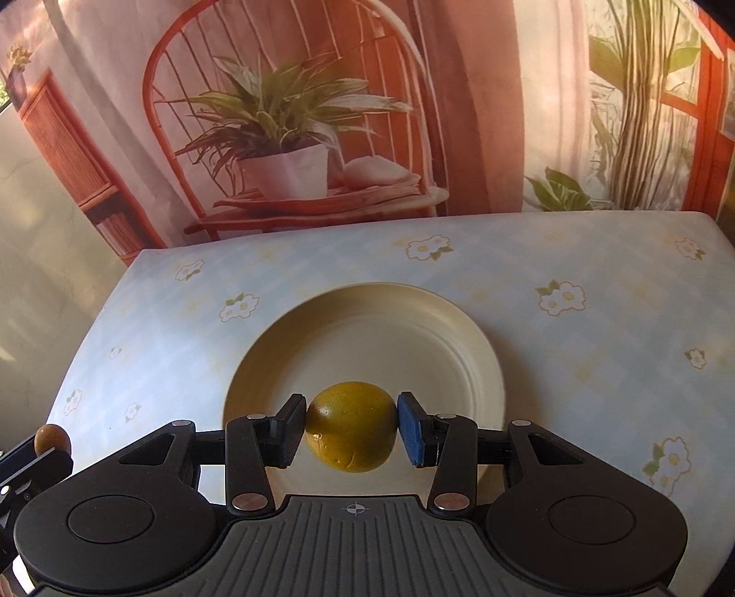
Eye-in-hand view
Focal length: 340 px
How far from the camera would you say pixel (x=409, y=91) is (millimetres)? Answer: 330 millimetres.
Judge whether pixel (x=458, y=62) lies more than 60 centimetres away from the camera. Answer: No.
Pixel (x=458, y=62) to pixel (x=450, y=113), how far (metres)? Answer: 0.070 metres.
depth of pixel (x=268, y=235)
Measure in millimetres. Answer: 430 millimetres.
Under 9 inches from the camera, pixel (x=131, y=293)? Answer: No.
